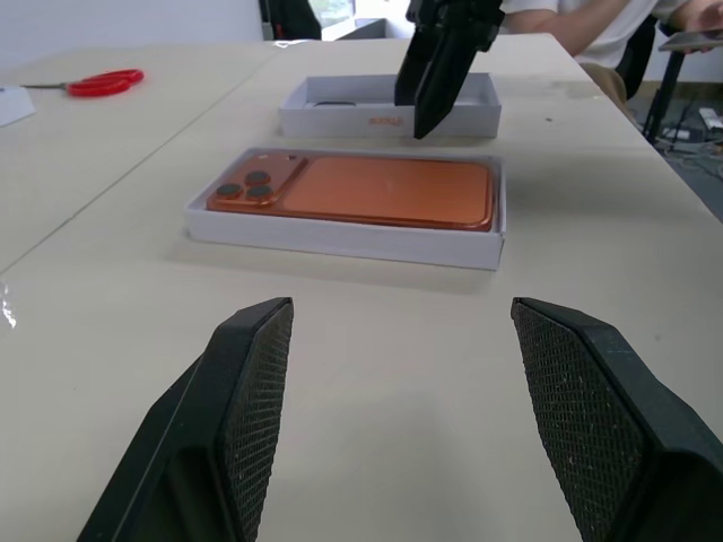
How far is the spot at <610, 411> from me, looking through this camera? (Unit: m) Just the number. 0.065
Out of the spot at <160, 263> and the spot at <261, 439>, which is closer in? spot at <261, 439>
The spot at <719, 236> and the spot at <131, 68>: which of them is farther from the lens? spot at <131, 68>
What's the distance from my viewpoint to the spot at <292, 223>? (Unit: m) Just the number. 0.231
